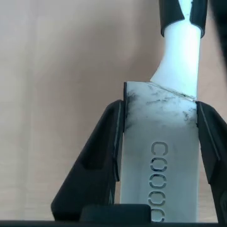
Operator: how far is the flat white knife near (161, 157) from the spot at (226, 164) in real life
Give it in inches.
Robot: about 1.6 inches
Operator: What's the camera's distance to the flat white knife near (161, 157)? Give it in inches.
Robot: about 4.4 inches
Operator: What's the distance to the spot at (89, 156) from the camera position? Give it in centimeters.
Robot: about 8.8 centimeters
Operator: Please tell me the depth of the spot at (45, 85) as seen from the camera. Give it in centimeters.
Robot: about 22.7 centimeters
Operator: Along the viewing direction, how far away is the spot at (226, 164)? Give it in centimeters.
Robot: about 7.4 centimeters
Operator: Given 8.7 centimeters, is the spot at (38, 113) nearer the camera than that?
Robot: no
